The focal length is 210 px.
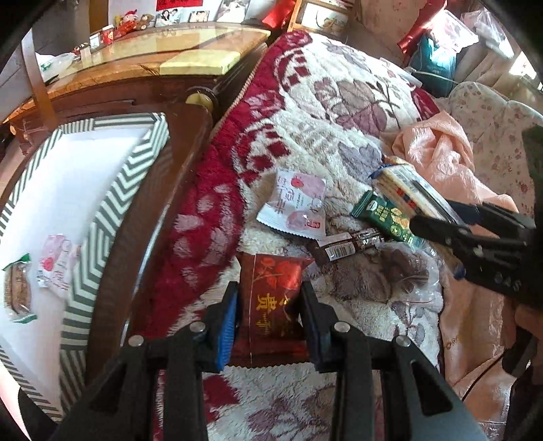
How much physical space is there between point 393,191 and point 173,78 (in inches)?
20.77

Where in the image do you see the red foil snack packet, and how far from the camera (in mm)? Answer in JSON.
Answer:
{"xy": [272, 299], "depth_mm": 102}

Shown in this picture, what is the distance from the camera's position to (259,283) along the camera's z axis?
10.8 cm

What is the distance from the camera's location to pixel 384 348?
66mm

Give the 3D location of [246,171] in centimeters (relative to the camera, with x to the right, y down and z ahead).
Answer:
(-2.5, -7.1, 22.7)

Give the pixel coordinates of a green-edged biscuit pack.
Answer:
[17, 292]

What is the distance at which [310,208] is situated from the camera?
0.191 m

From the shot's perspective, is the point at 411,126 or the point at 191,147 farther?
the point at 411,126

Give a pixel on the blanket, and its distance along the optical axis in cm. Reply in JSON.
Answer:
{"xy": [305, 129], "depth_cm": 28.9}

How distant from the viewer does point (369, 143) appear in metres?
0.317

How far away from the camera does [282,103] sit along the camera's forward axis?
332 millimetres

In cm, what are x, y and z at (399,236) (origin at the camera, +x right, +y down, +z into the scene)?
(14.6, 0.3, 19.8)

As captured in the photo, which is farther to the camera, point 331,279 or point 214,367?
point 331,279

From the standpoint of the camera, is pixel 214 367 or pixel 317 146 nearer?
pixel 214 367

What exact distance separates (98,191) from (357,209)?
296 millimetres

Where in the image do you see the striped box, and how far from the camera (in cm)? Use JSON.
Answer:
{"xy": [112, 204], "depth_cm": 13.8}

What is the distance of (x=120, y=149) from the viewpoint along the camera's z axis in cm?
19.7

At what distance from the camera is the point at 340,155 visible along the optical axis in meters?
0.273

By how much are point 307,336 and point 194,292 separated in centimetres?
11.1

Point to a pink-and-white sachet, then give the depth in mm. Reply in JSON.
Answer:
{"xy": [295, 207], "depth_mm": 189}

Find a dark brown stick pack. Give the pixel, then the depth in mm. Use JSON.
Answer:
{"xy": [346, 246], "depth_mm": 186}

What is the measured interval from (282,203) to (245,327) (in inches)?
4.81

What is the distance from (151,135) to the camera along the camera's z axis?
6.81 inches
